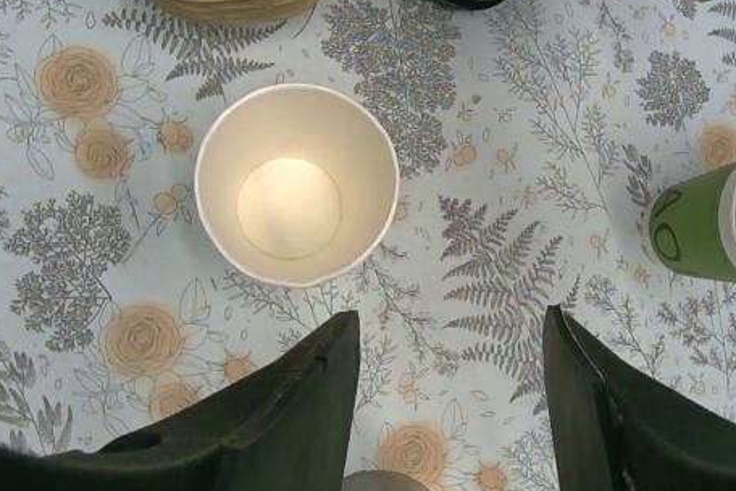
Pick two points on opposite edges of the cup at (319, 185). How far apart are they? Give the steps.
Actual size ≈ 8.7 cm
Edges: (196, 185), (397, 185)
Apparent size = 397 − 196 = 201 px
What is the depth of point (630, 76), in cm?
45.6
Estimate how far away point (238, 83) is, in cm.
37.4
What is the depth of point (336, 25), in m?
0.39
